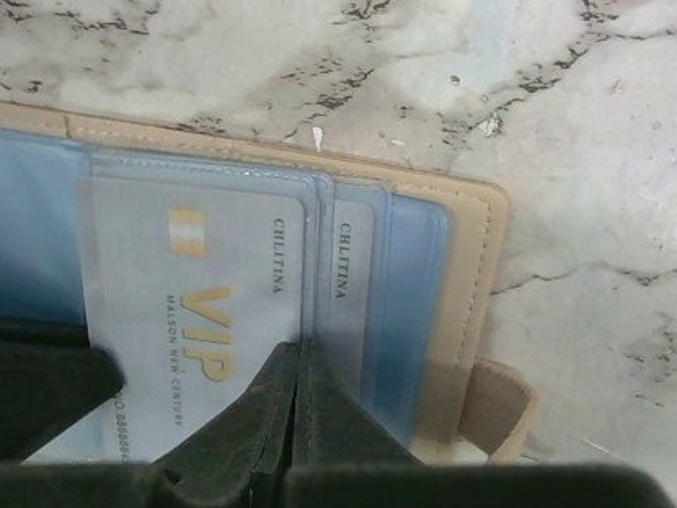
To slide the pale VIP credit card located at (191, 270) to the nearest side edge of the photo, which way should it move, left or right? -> left
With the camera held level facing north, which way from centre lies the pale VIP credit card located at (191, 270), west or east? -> west
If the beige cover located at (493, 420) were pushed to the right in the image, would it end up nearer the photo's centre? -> no
